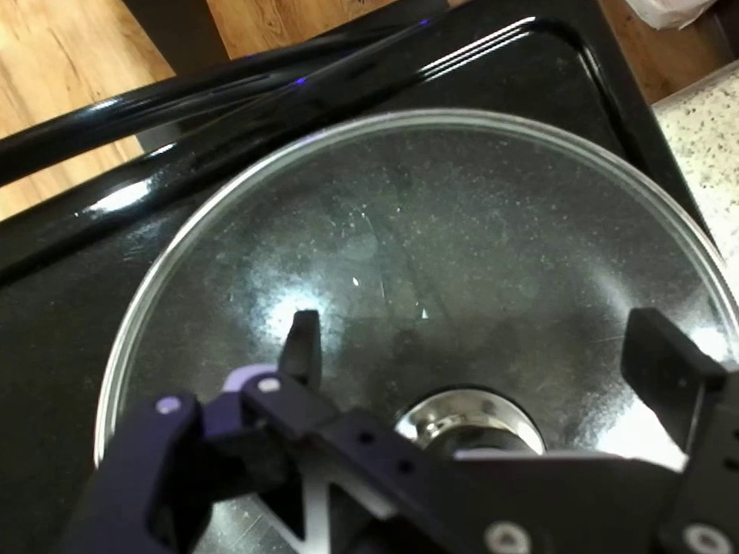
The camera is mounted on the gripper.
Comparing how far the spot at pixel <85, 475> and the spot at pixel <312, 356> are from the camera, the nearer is the spot at pixel <312, 356>.
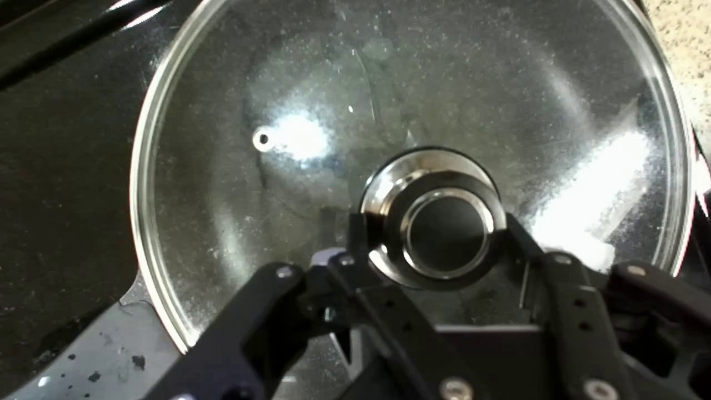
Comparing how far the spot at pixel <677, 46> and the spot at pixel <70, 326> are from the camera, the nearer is the spot at pixel <70, 326>.
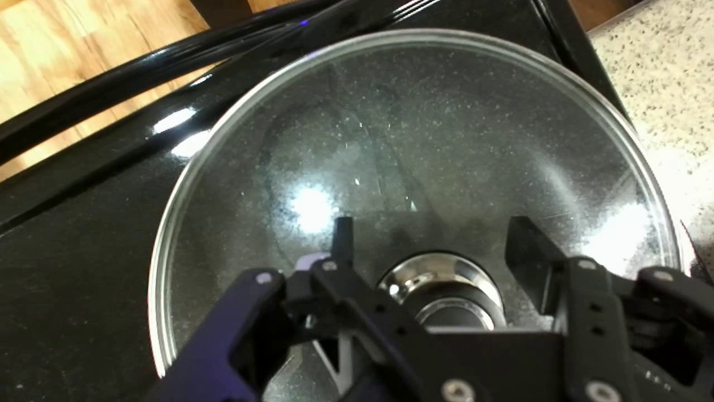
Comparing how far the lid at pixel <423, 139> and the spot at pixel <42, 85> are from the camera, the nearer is the lid at pixel <423, 139>.
